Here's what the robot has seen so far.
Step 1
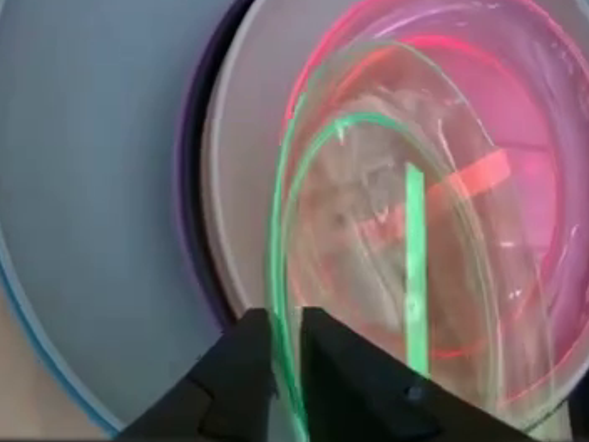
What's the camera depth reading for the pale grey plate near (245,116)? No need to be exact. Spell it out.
seven inches
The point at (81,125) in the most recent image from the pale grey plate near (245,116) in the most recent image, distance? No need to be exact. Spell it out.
two inches
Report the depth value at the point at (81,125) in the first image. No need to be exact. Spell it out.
seven inches
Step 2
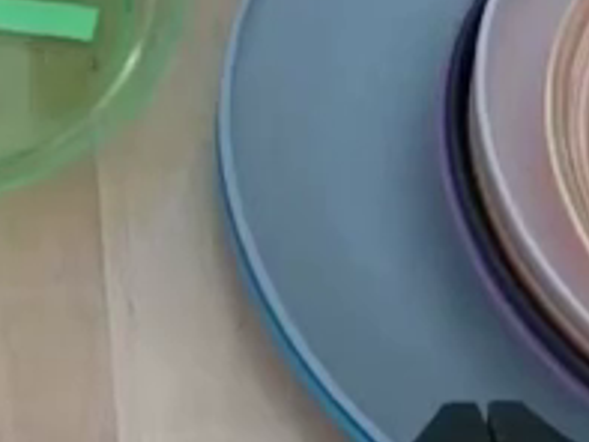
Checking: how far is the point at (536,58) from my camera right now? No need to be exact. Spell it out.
ten inches
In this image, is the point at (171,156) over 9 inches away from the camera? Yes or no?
yes
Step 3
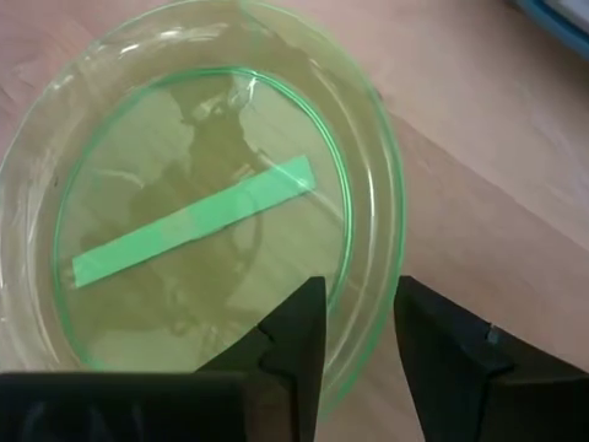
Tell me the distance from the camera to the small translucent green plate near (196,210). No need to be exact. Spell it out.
five inches
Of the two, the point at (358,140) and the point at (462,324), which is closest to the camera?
the point at (462,324)
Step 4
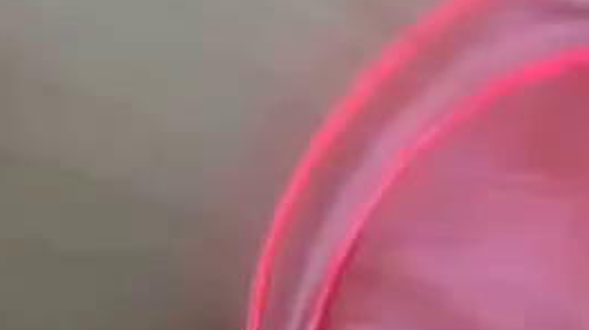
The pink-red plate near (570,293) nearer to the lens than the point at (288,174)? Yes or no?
no
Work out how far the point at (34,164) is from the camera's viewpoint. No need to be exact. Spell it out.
four inches
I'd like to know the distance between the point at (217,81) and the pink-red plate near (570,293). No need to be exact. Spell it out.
three inches
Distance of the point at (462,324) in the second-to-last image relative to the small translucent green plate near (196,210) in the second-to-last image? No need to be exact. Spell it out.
four inches
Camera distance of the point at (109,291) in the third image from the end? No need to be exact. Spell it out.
ten inches
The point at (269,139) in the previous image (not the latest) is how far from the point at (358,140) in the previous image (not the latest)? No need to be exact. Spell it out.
one inch
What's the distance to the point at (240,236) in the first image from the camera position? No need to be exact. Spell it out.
six inches
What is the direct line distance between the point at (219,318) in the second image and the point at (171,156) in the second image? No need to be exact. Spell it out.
two inches
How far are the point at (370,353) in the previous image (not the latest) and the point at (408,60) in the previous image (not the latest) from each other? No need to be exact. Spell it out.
three inches
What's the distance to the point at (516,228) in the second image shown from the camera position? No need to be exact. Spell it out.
nine inches
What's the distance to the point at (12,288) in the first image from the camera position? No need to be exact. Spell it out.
six inches
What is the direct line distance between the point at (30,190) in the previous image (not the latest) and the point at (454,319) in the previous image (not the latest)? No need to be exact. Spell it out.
seven inches
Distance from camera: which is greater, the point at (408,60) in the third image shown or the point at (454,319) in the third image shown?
the point at (408,60) in the third image shown
